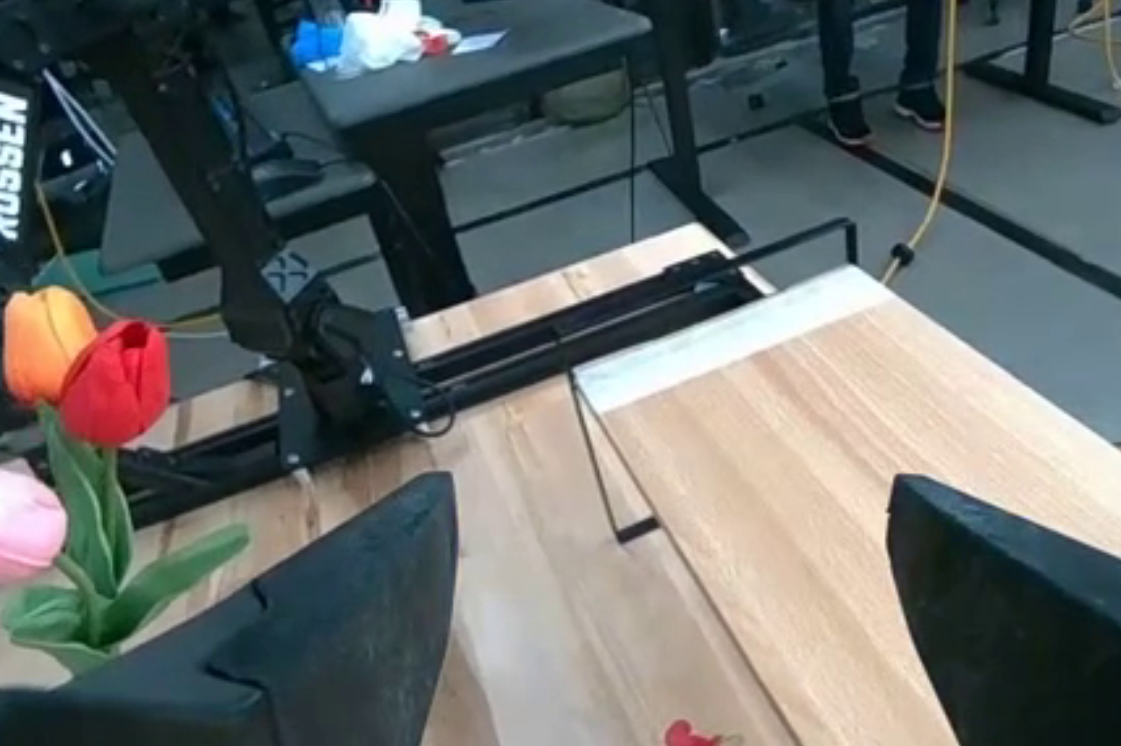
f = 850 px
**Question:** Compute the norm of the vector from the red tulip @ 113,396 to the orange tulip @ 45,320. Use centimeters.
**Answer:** Roughly 5.0 centimeters in a straight line.

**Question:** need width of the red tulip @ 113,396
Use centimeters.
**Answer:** About 4.3 centimeters.

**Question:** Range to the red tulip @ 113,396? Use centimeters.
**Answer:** Somewhere near 28.1 centimeters.

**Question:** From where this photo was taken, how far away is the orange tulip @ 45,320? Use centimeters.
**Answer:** I'd estimate 30.2 centimeters.

